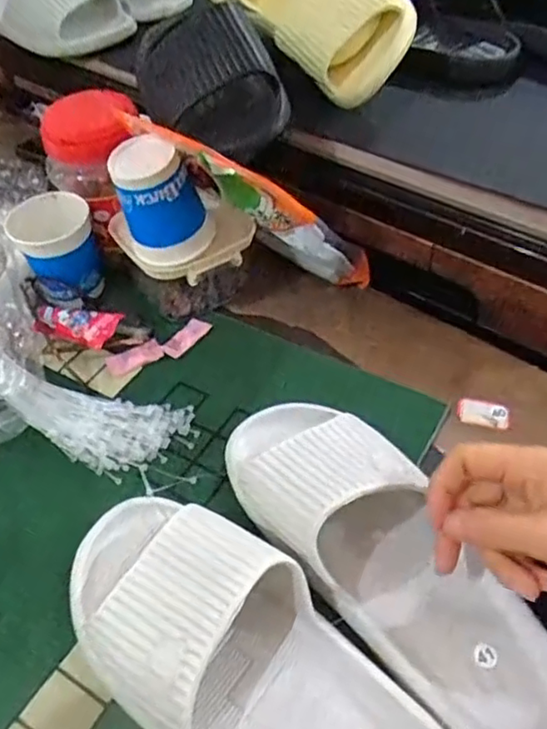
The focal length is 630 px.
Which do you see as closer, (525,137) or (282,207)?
(282,207)

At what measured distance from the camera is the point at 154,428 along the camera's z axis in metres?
0.462

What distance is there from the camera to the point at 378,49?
0.541 m

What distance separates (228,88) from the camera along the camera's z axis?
50.9 cm

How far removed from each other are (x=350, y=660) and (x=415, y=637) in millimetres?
45

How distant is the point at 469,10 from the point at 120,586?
621 mm

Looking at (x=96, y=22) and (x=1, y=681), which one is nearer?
(x=1, y=681)

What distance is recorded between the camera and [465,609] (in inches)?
14.68

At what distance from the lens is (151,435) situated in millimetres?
459

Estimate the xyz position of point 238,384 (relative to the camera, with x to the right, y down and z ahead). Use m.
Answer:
(-0.028, 0.016, 0.514)

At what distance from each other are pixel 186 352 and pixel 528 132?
16.75 inches

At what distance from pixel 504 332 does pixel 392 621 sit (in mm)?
286

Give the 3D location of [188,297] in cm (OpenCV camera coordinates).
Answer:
(-7.6, -5.9, 56.3)

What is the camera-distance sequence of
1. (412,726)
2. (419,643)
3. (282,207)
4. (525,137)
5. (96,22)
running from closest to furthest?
(412,726)
(419,643)
(282,207)
(525,137)
(96,22)

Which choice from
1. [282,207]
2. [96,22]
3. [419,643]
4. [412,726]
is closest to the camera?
[412,726]

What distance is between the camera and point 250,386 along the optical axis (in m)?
0.511

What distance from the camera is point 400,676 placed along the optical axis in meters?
0.343

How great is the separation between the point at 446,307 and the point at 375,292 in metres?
0.066

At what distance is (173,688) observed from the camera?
307mm

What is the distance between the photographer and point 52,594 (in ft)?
1.310

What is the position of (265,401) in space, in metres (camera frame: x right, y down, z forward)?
(-0.007, 0.029, 0.506)

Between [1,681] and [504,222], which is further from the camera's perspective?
[504,222]

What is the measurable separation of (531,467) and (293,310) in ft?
0.956
